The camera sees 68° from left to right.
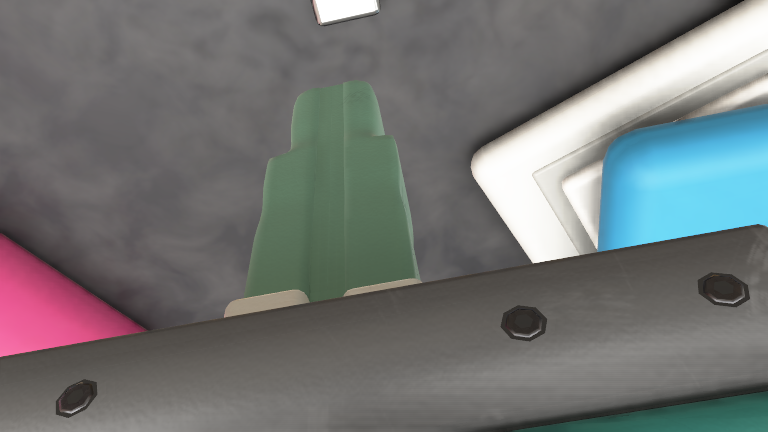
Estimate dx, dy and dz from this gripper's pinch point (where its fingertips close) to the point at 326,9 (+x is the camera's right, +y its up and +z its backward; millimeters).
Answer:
(-19, 84, -152)

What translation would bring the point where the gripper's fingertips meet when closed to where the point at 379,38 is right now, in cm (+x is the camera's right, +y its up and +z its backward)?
(0.9, 7.5, -17.2)

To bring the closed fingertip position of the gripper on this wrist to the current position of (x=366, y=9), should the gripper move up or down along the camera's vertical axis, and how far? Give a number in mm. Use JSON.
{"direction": "up", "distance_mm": 85}

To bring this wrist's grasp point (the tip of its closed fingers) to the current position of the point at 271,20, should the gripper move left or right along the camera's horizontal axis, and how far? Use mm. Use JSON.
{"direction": "left", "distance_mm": 50}

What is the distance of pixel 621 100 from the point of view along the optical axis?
32.7 centimetres

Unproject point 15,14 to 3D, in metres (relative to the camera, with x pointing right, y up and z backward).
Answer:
(-0.196, 0.107, -0.302)

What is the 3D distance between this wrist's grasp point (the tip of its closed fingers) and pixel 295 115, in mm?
18

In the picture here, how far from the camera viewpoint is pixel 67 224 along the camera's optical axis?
391mm

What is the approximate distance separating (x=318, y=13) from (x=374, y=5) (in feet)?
0.099

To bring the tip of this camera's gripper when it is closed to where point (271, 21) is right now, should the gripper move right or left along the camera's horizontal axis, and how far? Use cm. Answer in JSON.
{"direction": "left", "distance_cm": 5.1}

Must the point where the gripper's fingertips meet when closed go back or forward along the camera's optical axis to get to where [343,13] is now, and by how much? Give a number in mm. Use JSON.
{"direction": "forward", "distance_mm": 154}

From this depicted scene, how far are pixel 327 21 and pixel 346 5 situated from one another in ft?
0.044

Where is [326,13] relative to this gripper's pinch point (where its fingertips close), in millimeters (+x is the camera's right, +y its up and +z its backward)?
(-19, 82, -154)

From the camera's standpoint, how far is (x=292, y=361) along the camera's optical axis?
62 mm

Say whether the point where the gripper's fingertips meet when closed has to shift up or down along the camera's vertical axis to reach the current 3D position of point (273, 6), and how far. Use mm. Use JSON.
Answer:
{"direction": "up", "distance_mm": 88}

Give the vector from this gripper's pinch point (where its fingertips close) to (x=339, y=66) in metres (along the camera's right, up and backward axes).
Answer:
(-0.015, 0.061, -0.181)

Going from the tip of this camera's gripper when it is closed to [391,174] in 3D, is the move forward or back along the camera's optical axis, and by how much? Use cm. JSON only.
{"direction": "back", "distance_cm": 4.2}

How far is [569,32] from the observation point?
1.073 ft

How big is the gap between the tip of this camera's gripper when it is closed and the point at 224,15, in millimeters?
194
